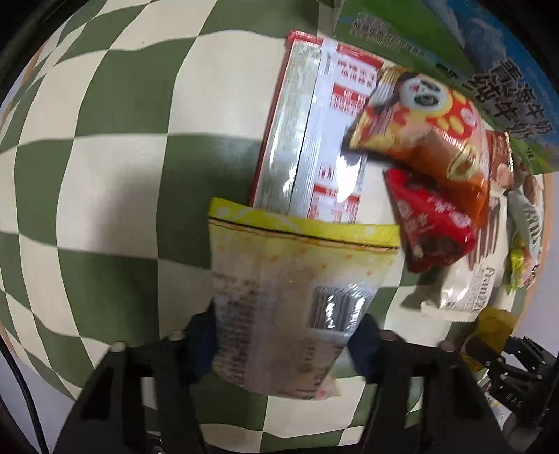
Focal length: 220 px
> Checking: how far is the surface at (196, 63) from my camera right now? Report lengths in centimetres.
8.3 cm
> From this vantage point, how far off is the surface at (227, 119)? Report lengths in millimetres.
93 mm
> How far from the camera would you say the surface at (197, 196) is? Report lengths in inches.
3.9 in
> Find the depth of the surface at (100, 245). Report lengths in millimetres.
90 mm
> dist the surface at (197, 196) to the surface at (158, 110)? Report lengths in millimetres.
54 mm
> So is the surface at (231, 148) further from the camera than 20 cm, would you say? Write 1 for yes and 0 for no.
0
